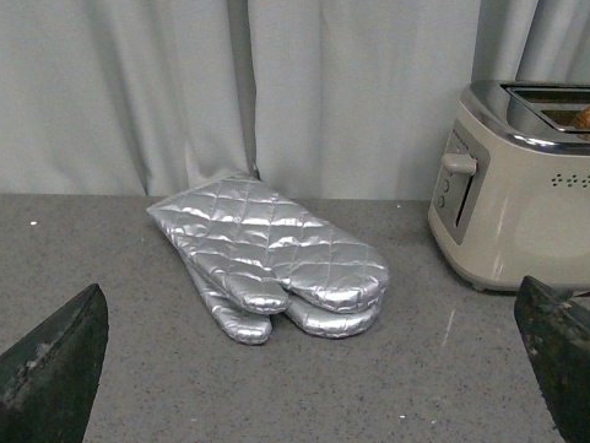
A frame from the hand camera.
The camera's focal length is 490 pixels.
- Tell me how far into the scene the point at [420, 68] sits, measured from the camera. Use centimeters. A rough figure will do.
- About 58 cm
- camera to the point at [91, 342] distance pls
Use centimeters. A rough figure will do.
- About 9 cm
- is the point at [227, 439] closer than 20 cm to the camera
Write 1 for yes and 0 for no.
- 0
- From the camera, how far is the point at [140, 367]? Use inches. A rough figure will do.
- About 17 in
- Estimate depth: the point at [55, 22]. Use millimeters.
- About 528 mm
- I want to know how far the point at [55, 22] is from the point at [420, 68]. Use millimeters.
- About 423 mm
